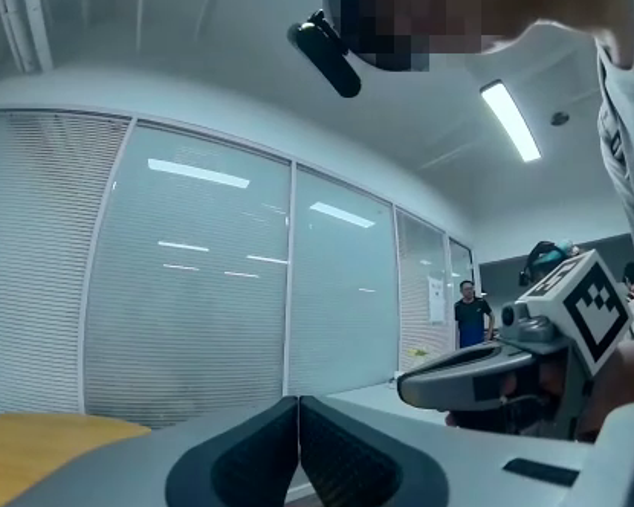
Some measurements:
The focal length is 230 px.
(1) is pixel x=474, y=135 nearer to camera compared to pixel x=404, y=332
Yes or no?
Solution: no
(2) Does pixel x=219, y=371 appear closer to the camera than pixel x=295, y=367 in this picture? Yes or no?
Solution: yes
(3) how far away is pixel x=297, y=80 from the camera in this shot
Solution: approximately 6.4 feet
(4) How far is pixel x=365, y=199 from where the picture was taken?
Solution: approximately 6.7 feet
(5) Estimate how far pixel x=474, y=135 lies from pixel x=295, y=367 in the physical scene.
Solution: approximately 11.2 feet
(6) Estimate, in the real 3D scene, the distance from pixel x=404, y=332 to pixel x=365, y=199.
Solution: approximately 4.1 feet
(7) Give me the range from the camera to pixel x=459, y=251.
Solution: approximately 10.0 feet
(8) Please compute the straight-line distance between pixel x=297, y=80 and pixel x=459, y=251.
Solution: approximately 9.4 feet
